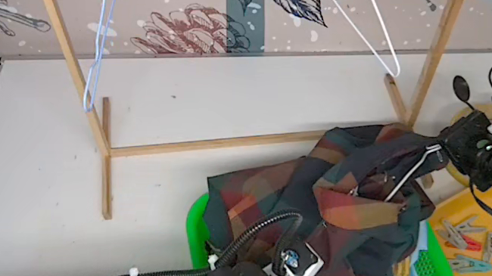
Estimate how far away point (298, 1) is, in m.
1.201
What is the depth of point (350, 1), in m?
1.195
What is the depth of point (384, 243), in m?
0.768
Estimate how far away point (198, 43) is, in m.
1.258
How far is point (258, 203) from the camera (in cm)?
78.2
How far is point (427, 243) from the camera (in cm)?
84.1
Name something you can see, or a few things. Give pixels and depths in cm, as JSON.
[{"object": "yellow plastic tray", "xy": [489, 255], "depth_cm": 92.4}, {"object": "long black spoon", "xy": [460, 86], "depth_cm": 107.3}, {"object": "wooden clothes rack", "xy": [401, 128], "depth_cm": 96.6}]
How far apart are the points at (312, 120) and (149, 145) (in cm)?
32.9
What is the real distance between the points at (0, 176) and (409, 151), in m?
0.740
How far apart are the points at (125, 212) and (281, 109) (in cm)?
38.2
